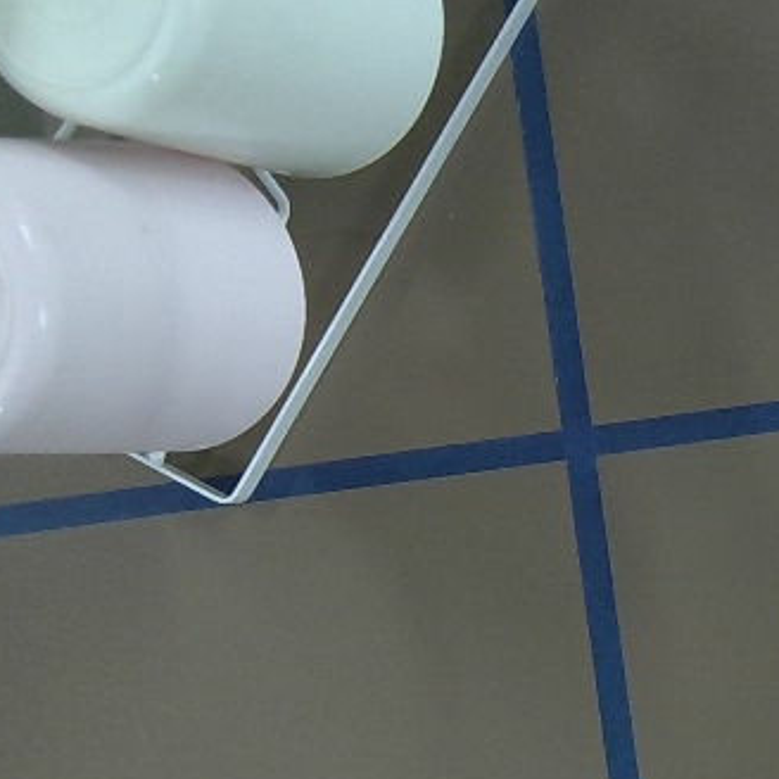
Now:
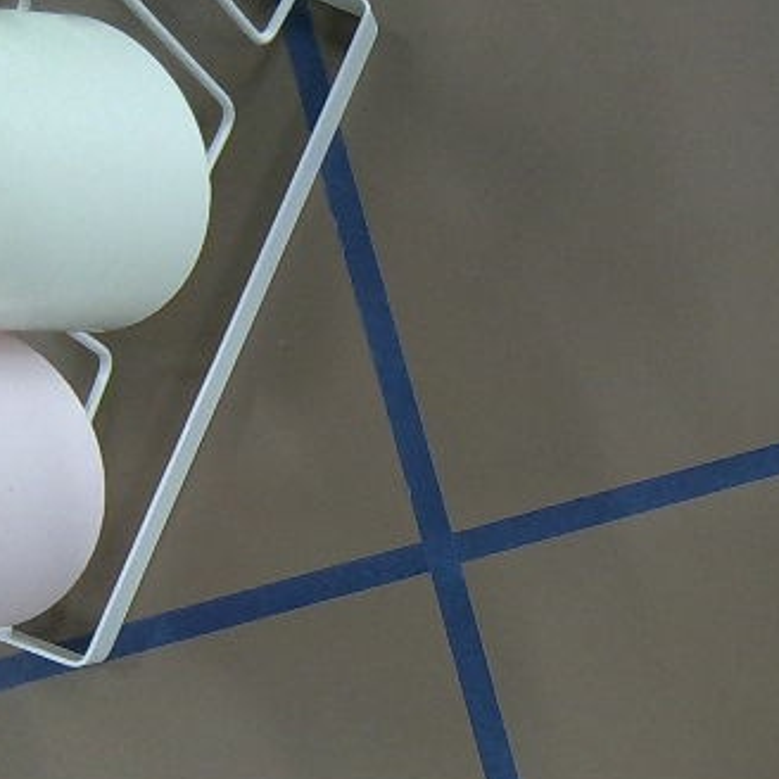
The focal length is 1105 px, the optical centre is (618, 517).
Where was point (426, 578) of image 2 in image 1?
[561, 465]
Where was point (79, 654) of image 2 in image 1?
[224, 492]
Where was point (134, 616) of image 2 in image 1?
[278, 463]
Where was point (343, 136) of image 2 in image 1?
[537, 19]
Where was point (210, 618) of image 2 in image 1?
[351, 475]
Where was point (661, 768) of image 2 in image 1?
[762, 678]
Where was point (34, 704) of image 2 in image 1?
[174, 533]
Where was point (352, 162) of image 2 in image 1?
[543, 46]
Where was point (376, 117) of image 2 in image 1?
[571, 4]
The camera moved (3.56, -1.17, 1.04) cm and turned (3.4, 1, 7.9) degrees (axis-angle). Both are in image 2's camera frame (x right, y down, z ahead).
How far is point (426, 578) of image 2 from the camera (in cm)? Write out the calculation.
In image 1: (561, 465)
Lens distortion: small
Corrected for the turn = (561, 465) rotated by (-3.4, -1, -7.9) degrees = (540, 540)
Disparity in x = 540 - 426 = 114 px
Pixels from centre = 540 - 618 = -78 px
Depth = (focal length × move right - pixels from centre × move ahead) / disparity = (1105 × 3.56 - (-78) × 1.04) / 114 = (3933.8 - (-81.12)) / 114 = 4014.92 / 114 = 35.2 cm
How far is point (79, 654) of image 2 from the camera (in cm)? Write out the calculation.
In image 1: (224, 492)
Lens distortion: small
Corrected for the turn = (224, 492) rotated by (-3.4, -1, -7.9) degrees = (206, 614)
Disparity in x = 206 - 79 = 127 px
Pixels from centre = 206 - 618 = -412 px
Depth = (focal length × move right - pixels from centre × move ahead) / disparity = (1105 × 3.56 - (-412) × 1.04) / 127 = (3933.8 - (-428.48)) / 127 = 4362.28 / 127 = 34.3 cm
